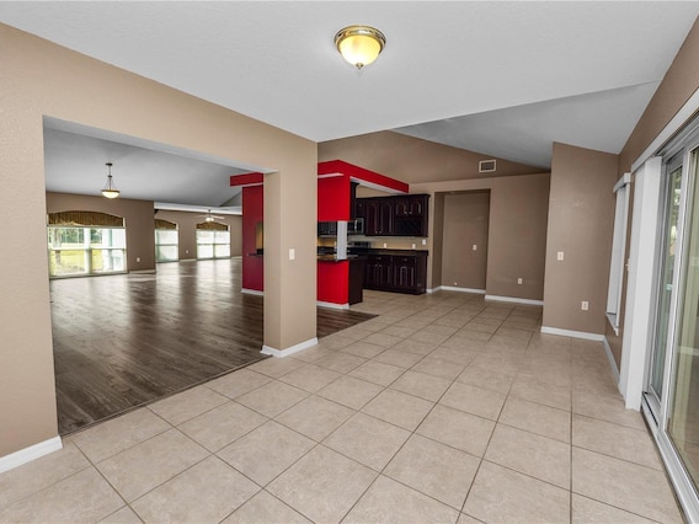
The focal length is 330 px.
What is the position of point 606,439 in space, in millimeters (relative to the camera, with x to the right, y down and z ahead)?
(1786, 1237, 2247)

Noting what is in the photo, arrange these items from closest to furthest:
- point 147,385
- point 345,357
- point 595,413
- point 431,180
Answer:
point 595,413 → point 147,385 → point 345,357 → point 431,180

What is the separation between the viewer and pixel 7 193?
6.23ft

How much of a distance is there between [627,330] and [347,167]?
4473 millimetres

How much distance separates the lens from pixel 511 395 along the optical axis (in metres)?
2.86

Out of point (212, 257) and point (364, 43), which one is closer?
point (364, 43)

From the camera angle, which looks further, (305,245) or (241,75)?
(305,245)

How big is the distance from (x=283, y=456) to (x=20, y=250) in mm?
1979

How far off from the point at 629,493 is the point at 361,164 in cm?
838

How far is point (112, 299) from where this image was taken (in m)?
7.03

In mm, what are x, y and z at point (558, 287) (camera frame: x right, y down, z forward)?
(3003, 364, 4666)

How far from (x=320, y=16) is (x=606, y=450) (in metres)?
3.13

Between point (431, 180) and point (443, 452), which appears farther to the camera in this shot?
point (431, 180)

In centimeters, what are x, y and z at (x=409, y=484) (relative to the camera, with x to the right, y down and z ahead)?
(34, 125, 185)

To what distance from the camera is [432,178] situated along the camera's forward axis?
25.8 ft

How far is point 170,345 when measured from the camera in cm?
415

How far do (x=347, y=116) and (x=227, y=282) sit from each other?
24.7 ft

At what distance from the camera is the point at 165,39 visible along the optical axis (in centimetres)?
192

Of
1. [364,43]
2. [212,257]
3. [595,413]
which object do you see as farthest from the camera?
[212,257]

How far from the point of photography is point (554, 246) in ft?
15.3

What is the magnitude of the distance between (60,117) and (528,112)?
14.2ft

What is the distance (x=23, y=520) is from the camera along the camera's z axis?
163cm

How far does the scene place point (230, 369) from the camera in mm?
3436
